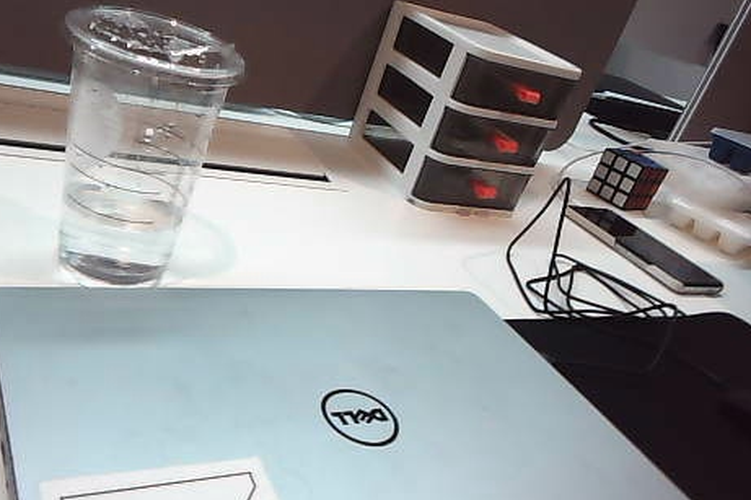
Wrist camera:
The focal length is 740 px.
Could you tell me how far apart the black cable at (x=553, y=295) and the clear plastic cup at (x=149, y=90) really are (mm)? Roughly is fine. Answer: 398 mm
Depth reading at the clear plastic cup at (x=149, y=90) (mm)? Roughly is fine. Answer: 366 mm
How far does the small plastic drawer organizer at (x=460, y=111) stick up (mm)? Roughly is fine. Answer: 156 mm
